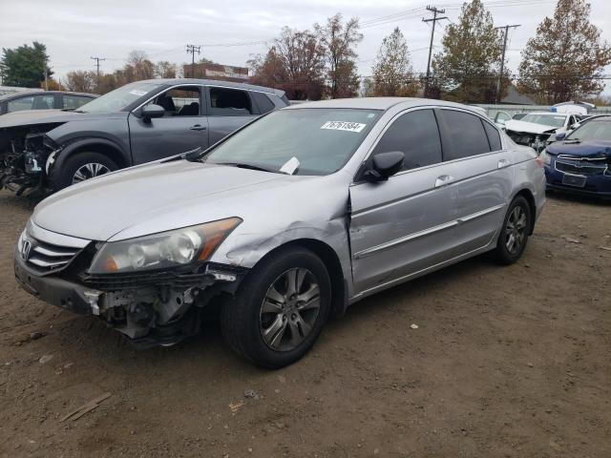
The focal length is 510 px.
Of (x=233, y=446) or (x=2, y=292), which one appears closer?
(x=233, y=446)

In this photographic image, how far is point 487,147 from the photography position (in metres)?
4.63

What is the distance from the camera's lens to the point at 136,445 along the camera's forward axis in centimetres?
236

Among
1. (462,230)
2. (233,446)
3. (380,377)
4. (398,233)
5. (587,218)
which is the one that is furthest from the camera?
(587,218)

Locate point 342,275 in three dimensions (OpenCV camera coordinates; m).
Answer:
(0.23, 0.29, 3.22)

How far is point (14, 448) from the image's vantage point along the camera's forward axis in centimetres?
232

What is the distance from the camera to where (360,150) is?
3.44m

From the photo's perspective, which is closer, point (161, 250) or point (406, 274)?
point (161, 250)

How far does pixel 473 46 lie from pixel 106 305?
49260 millimetres

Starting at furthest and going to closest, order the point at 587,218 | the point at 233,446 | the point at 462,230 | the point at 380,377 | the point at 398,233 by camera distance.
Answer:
the point at 587,218
the point at 462,230
the point at 398,233
the point at 380,377
the point at 233,446

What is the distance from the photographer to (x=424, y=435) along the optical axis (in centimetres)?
249

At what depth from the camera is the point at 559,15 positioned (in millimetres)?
39469

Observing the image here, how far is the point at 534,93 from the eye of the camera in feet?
140

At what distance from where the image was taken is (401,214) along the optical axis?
356 cm

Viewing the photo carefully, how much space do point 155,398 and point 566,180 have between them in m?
8.25

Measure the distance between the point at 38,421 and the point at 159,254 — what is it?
101cm

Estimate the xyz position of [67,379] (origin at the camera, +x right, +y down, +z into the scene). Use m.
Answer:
(-1.34, 0.84, 2.88)

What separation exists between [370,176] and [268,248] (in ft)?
3.18

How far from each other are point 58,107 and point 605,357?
10.8 meters

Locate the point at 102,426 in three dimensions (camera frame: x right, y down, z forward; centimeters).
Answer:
(-98, 96, 248)

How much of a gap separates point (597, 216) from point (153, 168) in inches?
267

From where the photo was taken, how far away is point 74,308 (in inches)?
102

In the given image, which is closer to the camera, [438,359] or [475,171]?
[438,359]
